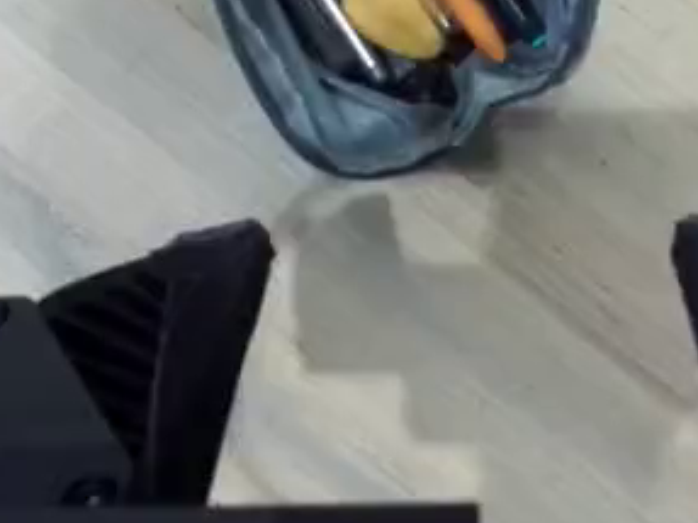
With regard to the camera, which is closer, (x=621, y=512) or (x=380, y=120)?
(x=380, y=120)

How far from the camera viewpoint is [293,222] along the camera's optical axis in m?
0.37

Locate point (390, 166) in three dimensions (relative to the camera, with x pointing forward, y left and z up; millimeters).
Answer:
(295, -14, 32)

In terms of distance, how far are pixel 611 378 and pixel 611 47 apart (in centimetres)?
13.5

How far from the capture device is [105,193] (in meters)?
0.37

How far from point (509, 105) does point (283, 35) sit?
4.12 inches

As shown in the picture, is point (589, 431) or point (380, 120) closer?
point (380, 120)

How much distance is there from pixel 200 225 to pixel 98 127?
0.184ft

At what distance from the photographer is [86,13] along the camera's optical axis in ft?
1.19

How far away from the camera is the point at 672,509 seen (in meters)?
0.37

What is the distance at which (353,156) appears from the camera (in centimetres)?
29.0

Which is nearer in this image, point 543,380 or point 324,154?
point 324,154

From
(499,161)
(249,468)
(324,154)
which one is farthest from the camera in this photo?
(249,468)

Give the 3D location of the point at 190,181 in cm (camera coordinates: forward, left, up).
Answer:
(36.8, 6.3, 3.3)

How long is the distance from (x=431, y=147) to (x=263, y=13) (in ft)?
0.24

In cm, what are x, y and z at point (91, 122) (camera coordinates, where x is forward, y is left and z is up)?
(36.9, 10.2, 5.6)

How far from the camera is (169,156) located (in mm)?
368

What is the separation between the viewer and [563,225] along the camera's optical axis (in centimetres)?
35.3

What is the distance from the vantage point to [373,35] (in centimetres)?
31.7

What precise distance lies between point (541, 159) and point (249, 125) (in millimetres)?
118

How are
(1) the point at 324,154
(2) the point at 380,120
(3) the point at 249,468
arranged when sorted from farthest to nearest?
(3) the point at 249,468 > (2) the point at 380,120 > (1) the point at 324,154

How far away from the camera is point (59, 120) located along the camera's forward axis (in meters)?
0.37
